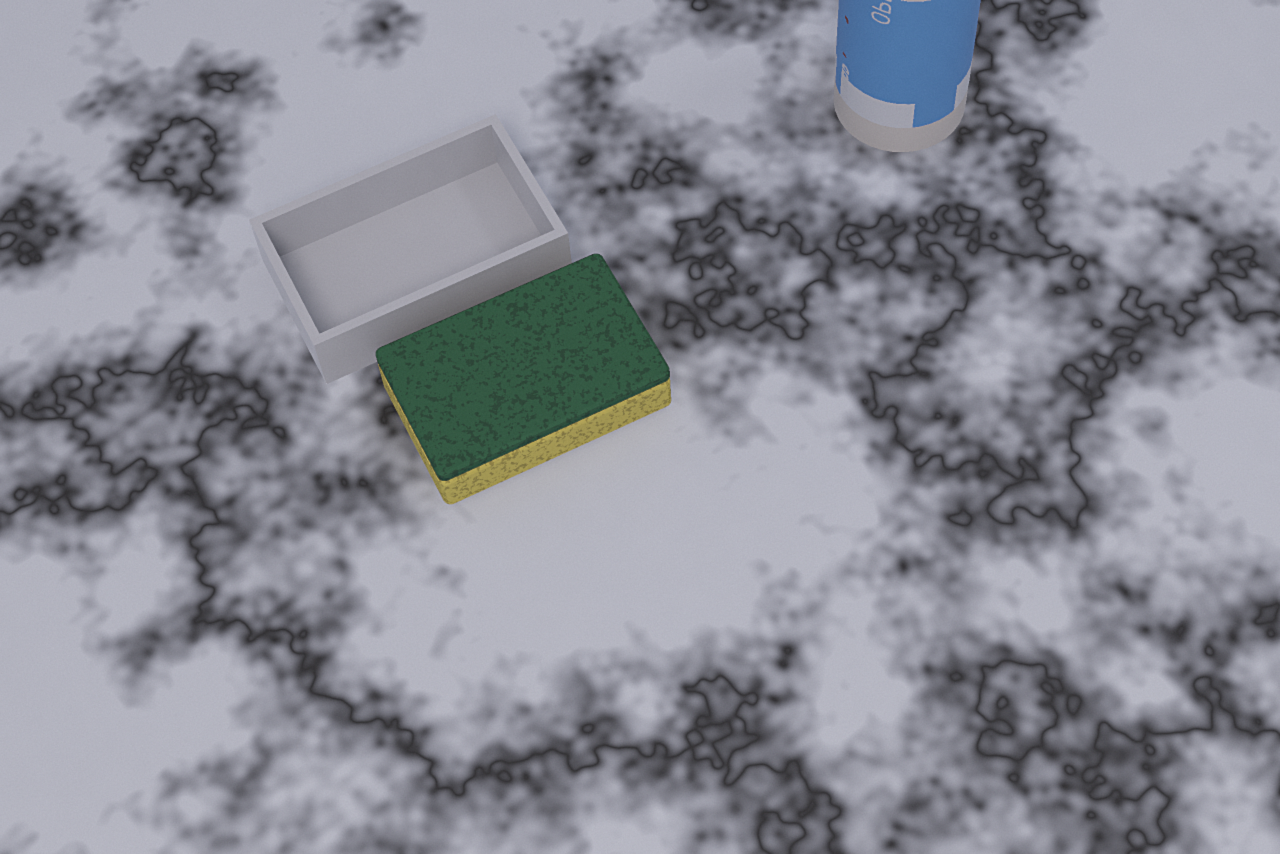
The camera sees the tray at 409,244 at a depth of 81.4 cm.
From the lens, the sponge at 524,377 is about 75.9 cm away.
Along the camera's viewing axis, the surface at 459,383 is 75.9 cm out.
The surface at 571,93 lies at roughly 85.0 cm from the camera.
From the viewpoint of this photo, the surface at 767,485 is 76.1 cm away.
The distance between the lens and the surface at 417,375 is 76.1 cm.
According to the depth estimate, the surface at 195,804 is 71.2 cm from the camera.
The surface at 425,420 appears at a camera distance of 75.2 cm.
